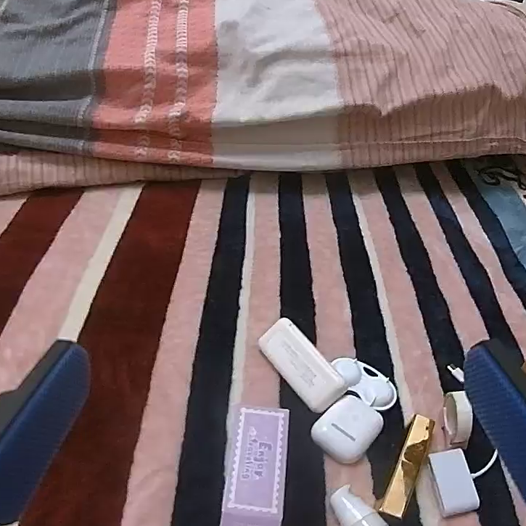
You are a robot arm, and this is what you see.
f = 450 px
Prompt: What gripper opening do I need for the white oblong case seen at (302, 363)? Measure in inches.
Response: 1.4 in

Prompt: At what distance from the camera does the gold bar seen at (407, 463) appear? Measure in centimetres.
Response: 27.2 cm

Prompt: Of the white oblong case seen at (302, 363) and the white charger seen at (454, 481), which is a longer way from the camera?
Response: the white oblong case

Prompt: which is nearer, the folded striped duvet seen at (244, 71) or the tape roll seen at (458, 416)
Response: the tape roll

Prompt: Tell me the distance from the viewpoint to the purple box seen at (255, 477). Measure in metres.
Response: 0.246 m

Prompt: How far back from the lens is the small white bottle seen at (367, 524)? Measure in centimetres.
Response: 22.8 cm

